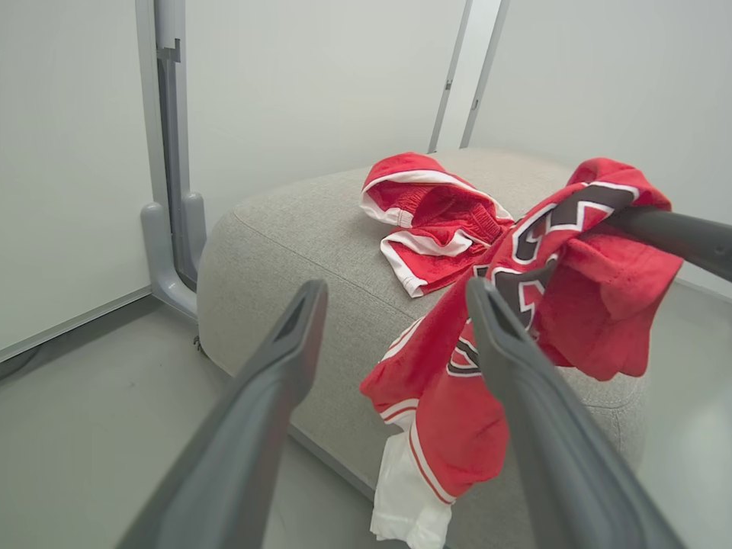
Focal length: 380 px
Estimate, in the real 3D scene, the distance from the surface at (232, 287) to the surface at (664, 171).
126.0 centimetres
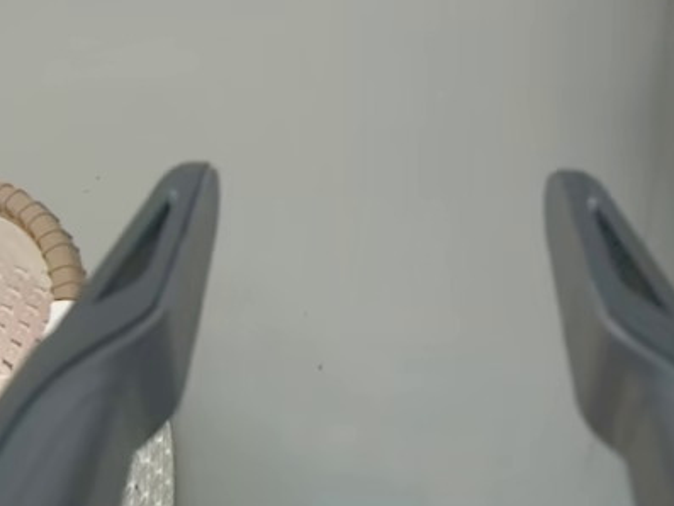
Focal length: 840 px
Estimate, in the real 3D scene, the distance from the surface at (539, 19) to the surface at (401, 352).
22.1 centimetres
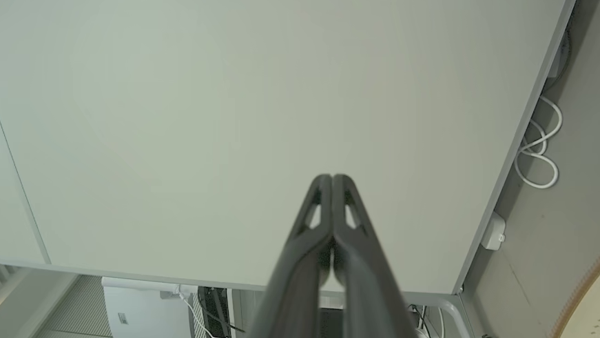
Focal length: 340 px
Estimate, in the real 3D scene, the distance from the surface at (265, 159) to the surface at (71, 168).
45.1 centimetres
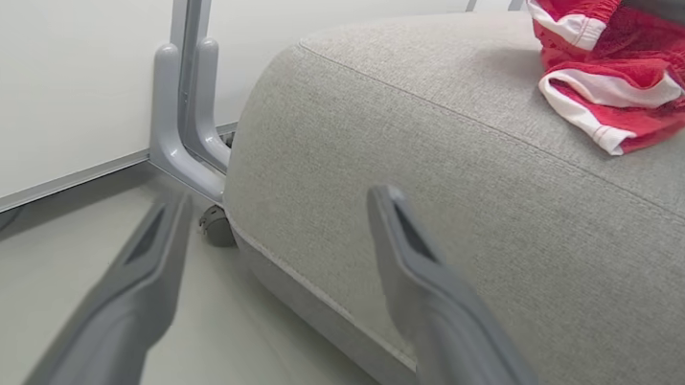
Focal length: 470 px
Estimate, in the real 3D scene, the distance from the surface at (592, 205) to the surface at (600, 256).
3.3 centimetres
